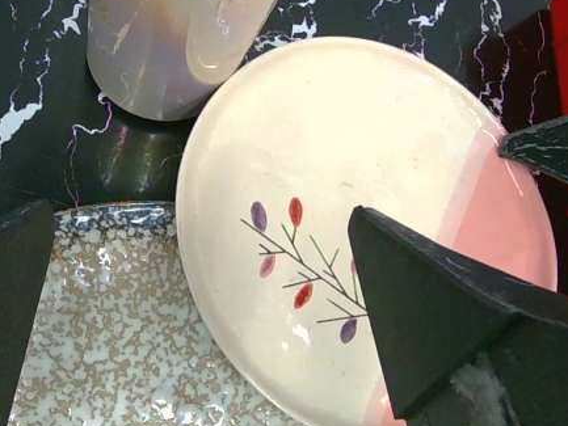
Query: Would nudging the camera rightward bring the speckled grey plate at (127,380) closer to the middle of the view?
(1) yes (2) no
Result: 2
Query: Stitching this image onto the left end of a panorama, would the speckled grey plate at (127,380) sit nearer the stitch line than the far edge?
(1) yes (2) no
Result: 2
